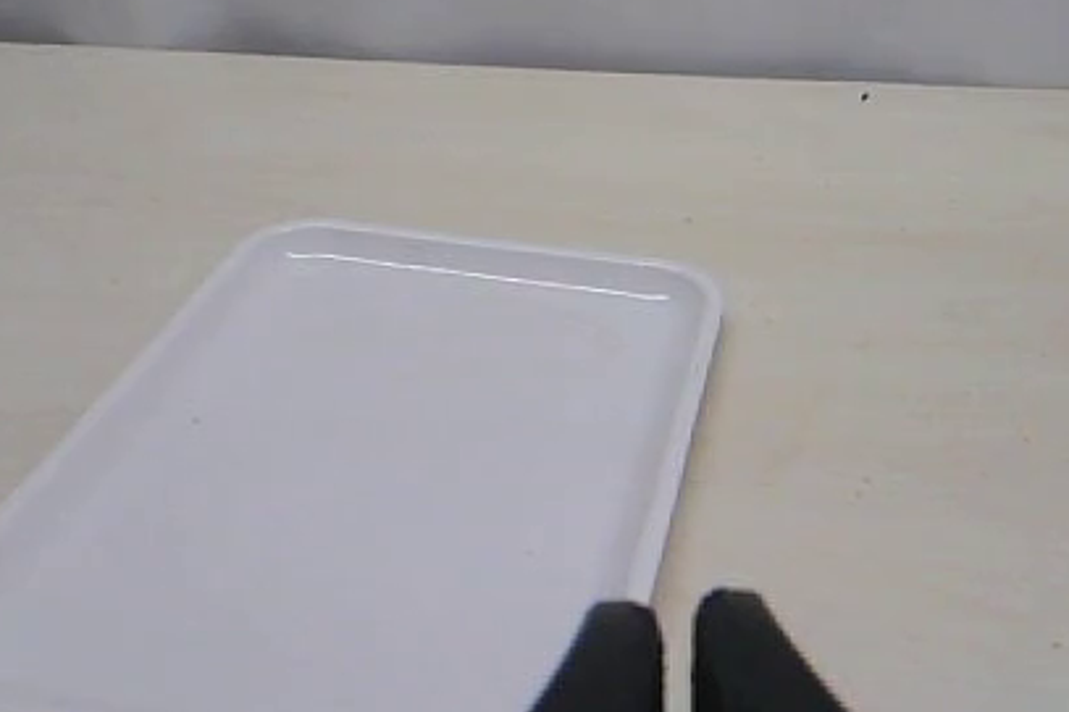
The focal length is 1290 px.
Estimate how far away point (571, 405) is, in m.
0.445
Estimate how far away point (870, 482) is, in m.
0.422
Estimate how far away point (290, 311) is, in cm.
48.4
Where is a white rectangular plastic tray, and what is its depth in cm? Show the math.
Location: (321, 545)
Edges: (56, 451), (660, 550)
Span in pixels = √((660 - 56)² + (550 - 451)²) = 612 px
True span ≈ 19.0 cm
Distance = focal length × true span / span in pixels = 1290 × 19.0 / 612 = 40.0 cm
